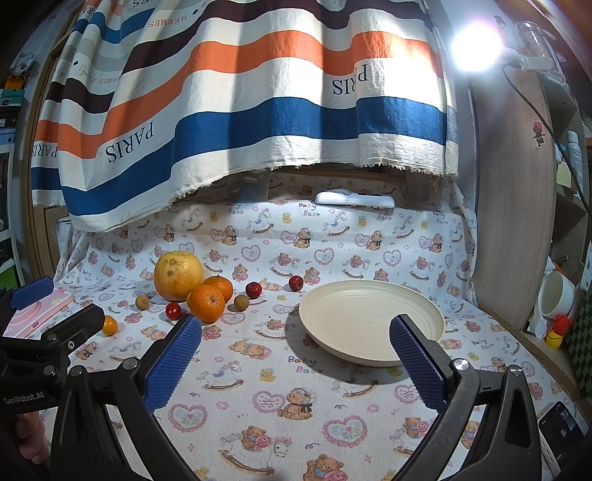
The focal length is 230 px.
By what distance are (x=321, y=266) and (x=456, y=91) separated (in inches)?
20.98

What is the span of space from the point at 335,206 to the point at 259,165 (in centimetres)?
14.5

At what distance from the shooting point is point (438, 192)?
37.7 cm

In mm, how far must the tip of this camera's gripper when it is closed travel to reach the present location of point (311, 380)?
112

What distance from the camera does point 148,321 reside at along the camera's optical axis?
26.2 cm

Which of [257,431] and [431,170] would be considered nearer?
[257,431]

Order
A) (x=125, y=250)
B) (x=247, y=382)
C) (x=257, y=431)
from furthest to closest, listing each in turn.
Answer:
(x=125, y=250)
(x=247, y=382)
(x=257, y=431)

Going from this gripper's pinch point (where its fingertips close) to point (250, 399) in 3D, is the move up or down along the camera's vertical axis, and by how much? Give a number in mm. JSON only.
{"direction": "down", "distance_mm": 97}

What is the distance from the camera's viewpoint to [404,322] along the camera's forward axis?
3.59 inches

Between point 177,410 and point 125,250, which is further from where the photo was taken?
point 125,250

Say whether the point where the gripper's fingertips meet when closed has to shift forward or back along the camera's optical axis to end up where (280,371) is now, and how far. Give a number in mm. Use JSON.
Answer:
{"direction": "forward", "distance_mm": 76}

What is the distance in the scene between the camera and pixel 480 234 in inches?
13.72

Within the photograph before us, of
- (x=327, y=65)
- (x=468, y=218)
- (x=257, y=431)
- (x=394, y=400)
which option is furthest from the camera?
(x=468, y=218)

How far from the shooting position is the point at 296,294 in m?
0.372

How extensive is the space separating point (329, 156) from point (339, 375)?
1.180ft

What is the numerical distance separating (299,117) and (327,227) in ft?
0.618

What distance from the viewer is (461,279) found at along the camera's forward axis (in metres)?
0.390

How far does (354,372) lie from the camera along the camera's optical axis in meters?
0.203

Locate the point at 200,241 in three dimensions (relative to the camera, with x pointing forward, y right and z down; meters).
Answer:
(0.400, -0.179, -0.015)

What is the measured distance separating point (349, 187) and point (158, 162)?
1.295 feet

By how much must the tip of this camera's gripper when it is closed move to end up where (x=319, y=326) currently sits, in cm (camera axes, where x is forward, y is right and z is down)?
(14.2, 2.8, 6.0)

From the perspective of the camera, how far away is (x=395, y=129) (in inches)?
11.21

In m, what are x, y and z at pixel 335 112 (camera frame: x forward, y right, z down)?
(0.373, 0.074, -0.261)

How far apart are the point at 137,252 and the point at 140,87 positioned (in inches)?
13.66

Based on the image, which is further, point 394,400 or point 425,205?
point 425,205

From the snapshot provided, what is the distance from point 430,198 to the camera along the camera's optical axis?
15.12 inches

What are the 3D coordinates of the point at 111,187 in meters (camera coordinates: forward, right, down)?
(0.324, -0.362, -0.122)
